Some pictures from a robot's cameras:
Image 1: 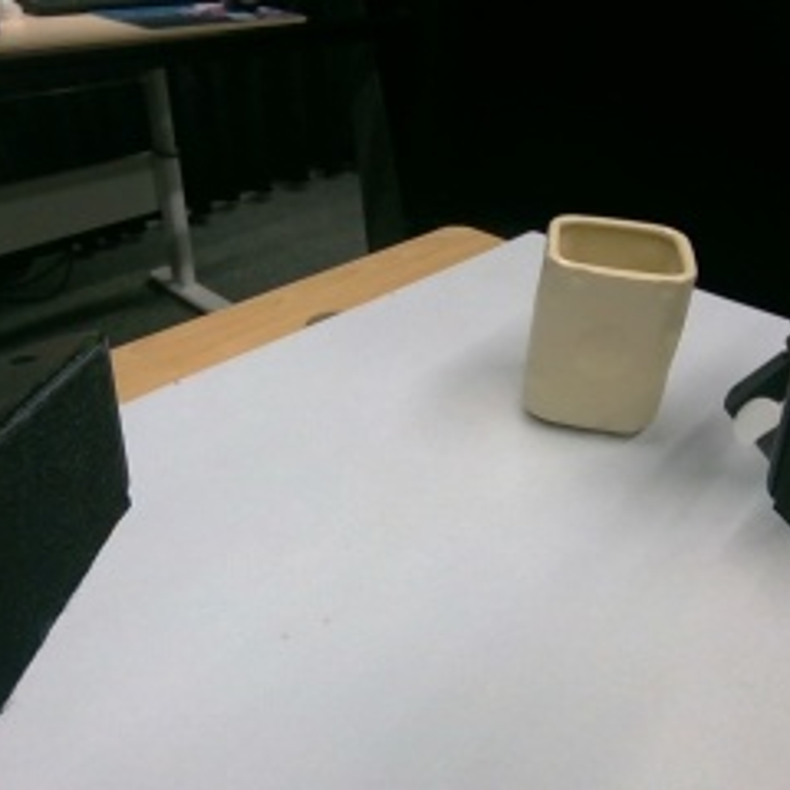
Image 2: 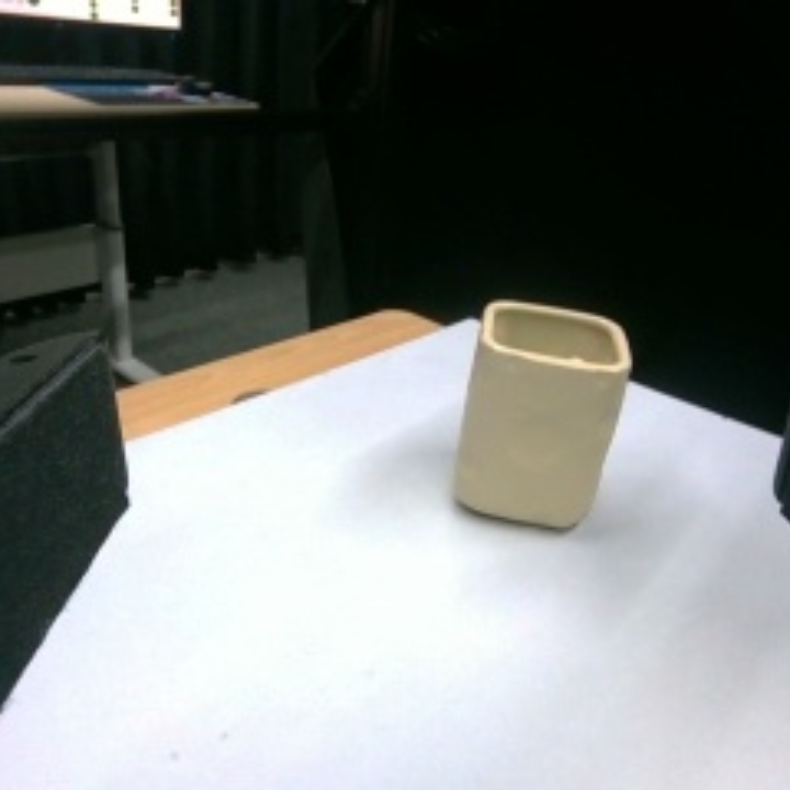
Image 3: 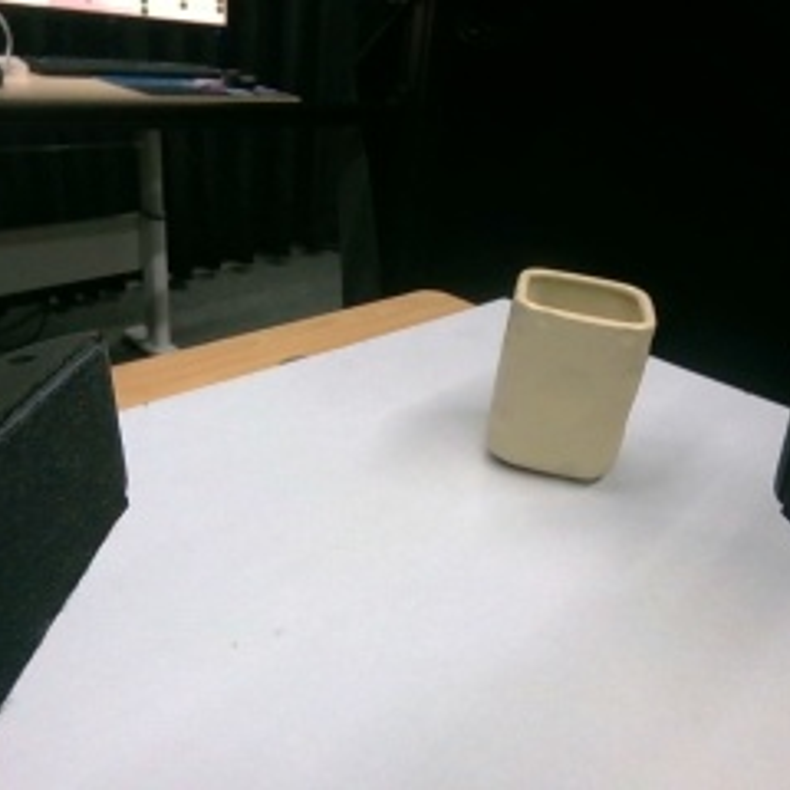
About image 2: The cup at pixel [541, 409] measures 3.2 in across.
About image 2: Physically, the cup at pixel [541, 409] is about 5.1 in in length.
